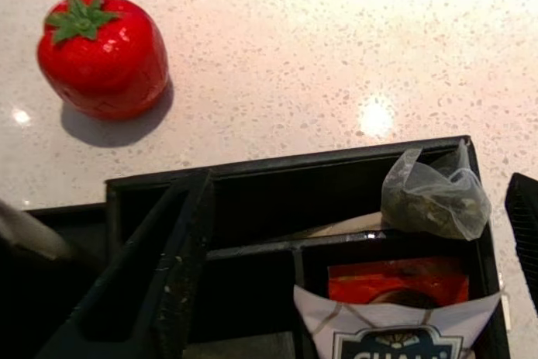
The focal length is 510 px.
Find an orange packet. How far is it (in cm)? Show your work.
Location: (398, 280)
Edges: (327, 290), (468, 278)
Apparent size = √((468 − 327)² + (290 − 278)²) = 142 px
Real size ≈ 6.1 cm
Distance = focal length × real size / apparent size = 510 × 6.1 / 142 = 21.9 cm
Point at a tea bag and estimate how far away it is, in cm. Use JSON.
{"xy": [435, 196], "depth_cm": 19.7}
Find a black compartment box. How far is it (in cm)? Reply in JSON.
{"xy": [258, 315], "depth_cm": 25.8}
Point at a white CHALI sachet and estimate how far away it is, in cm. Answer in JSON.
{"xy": [397, 357], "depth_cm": 19.9}
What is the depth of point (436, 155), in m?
0.226
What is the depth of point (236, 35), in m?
0.357
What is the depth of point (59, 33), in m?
0.292
